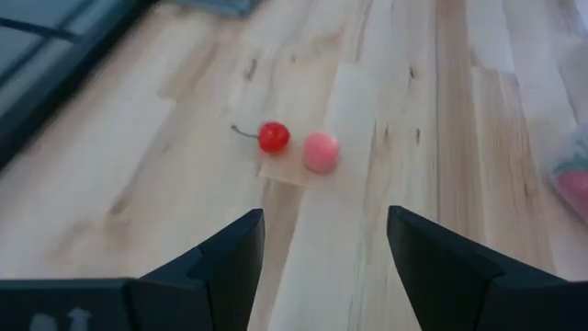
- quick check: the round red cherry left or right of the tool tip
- left
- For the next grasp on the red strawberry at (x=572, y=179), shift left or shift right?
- right
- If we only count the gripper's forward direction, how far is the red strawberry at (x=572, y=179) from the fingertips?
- 9.8 cm
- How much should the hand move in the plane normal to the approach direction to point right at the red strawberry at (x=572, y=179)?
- right 18.5 cm and down 2.3 cm
